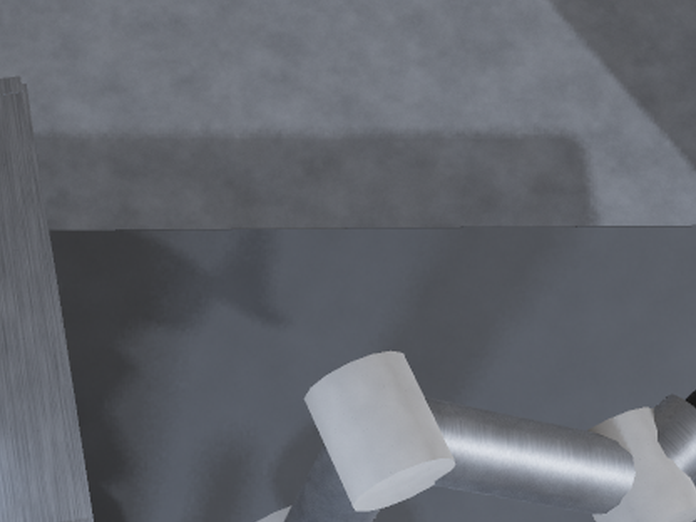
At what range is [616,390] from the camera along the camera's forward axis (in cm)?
187.1

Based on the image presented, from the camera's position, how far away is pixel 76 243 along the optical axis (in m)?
1.886

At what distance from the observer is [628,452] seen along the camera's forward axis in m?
1.438

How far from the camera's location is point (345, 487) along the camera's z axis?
1320mm

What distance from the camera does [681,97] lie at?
2768 mm

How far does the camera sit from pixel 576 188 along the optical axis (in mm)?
2685
